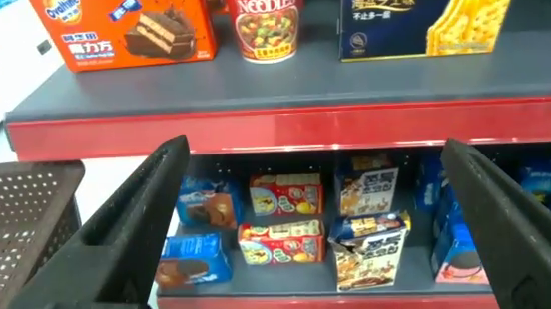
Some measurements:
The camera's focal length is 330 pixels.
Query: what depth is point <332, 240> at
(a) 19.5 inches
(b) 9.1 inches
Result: a
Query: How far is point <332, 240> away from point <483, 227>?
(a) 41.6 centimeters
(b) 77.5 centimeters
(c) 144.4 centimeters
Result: a
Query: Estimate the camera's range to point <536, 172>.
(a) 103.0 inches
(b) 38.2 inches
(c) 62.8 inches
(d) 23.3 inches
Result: d
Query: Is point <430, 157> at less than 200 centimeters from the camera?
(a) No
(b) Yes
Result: b
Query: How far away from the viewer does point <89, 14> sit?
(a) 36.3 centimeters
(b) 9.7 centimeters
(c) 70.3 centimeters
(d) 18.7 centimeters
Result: a
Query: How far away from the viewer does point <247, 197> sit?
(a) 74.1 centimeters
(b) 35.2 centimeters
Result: a
